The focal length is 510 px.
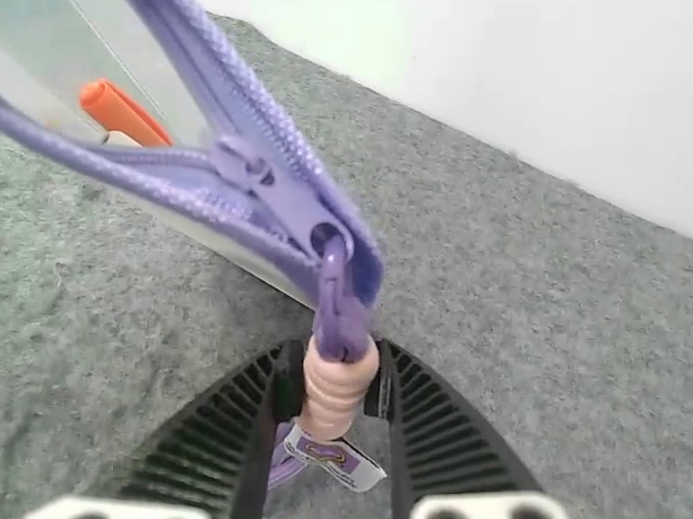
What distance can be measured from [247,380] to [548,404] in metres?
0.224

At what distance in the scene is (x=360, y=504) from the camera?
0.736 ft

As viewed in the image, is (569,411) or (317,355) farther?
(569,411)

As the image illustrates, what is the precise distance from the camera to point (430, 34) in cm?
41.6

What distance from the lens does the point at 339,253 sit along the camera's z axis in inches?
4.23

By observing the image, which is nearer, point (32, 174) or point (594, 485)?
point (594, 485)

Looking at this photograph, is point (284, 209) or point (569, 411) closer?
point (284, 209)

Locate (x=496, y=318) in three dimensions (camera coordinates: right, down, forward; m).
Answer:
(0.092, 0.036, 0.312)

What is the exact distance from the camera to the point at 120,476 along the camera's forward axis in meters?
0.076

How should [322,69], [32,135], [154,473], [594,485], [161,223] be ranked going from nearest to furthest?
[154,473], [32,135], [594,485], [161,223], [322,69]

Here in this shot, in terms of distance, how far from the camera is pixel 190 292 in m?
0.275

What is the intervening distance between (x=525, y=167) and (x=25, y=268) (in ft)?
1.200

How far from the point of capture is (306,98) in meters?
0.425

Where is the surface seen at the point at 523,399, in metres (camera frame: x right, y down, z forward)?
(0.097, 0.076, 0.278)

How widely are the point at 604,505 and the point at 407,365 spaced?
7.70 inches

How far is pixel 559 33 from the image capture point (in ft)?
1.234

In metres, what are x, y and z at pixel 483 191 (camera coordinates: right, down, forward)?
(0.106, -0.053, 0.394)

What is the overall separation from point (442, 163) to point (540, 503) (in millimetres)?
355

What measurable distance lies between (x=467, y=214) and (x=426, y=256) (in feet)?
0.198

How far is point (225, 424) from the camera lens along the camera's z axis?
94 mm

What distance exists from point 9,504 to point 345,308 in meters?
0.177

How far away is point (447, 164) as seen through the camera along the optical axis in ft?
1.336

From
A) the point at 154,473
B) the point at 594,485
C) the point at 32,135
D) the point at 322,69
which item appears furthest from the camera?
the point at 322,69
